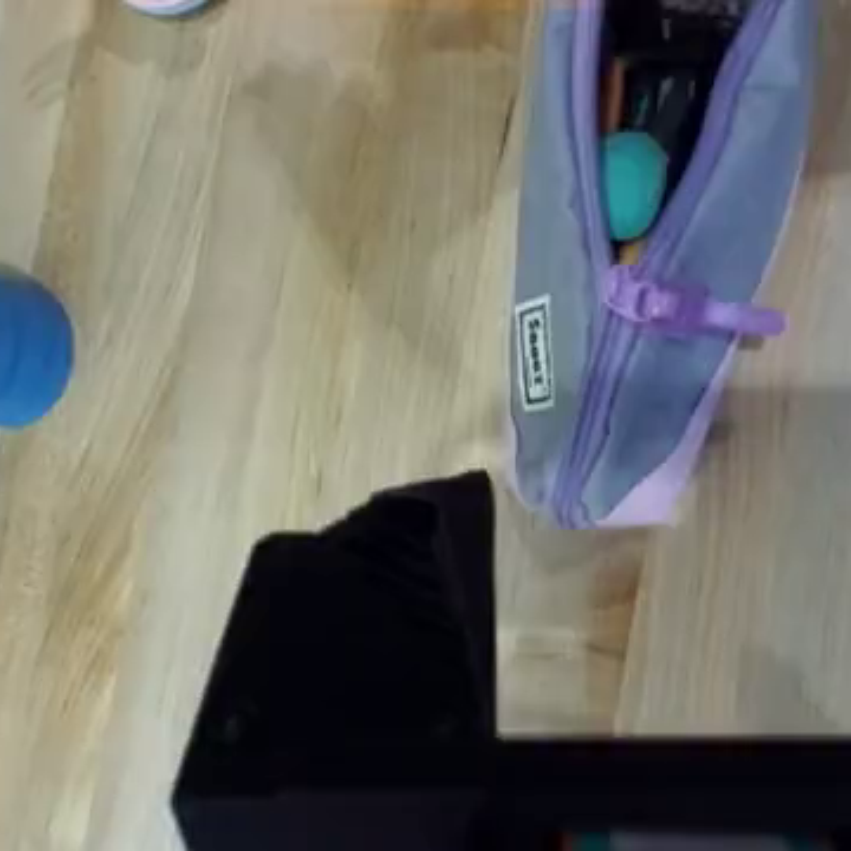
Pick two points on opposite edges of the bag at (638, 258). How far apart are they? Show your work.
Physical size ≈ 8.6 cm
Edge pixels: (521, 247), (765, 271)
Size in the image = √((765 - 521)² + (271 - 247)²) = 245 px
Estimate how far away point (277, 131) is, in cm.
40.1
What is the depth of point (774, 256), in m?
0.346
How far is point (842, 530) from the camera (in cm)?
33.3
